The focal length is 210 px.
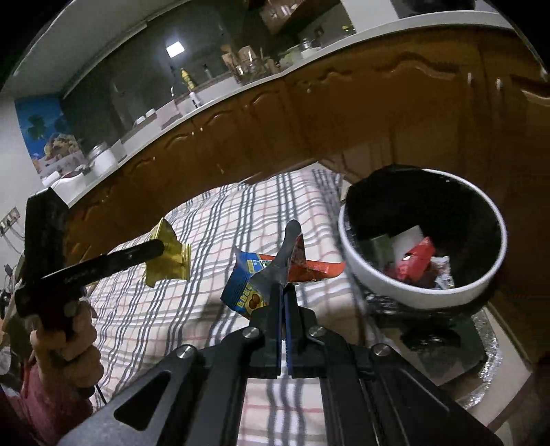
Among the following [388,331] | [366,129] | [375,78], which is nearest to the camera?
[388,331]

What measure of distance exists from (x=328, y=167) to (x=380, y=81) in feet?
3.090

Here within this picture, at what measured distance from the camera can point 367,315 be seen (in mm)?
159

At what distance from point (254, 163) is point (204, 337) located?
1467mm

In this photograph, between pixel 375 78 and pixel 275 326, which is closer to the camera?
pixel 275 326

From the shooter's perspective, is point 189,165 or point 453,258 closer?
point 453,258

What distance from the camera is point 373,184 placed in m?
0.252

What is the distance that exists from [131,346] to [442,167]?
0.796 metres

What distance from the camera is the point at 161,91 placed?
4.888 ft

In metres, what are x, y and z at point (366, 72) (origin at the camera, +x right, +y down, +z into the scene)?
(0.283, -0.534, 0.491)

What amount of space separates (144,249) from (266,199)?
0.848 feet

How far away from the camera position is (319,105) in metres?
0.971

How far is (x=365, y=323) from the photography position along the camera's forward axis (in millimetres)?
153

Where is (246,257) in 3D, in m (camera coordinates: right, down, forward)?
(-0.022, 0.015, 0.140)

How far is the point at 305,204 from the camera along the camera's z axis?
0.319 m

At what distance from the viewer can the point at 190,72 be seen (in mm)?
1413

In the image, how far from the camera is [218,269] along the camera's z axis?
0.293 metres
